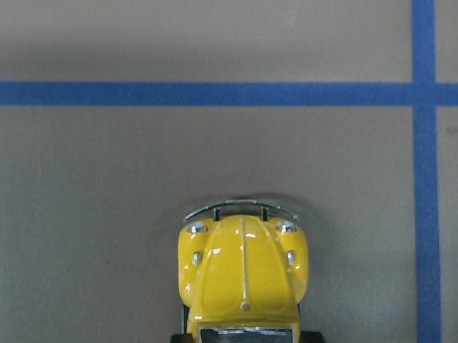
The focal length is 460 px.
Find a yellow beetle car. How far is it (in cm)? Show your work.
Location: (242, 260)
Opposite edges: (187, 317), (298, 317)
Size in the image = 298 − 187 = 111 px
True size ≈ 3.6 cm
Depth = focal length × true size / size in the image = 460 × 3.6 / 111 = 14.9 cm
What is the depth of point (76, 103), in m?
0.189
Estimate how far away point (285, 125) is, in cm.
19.0
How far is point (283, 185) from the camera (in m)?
0.189
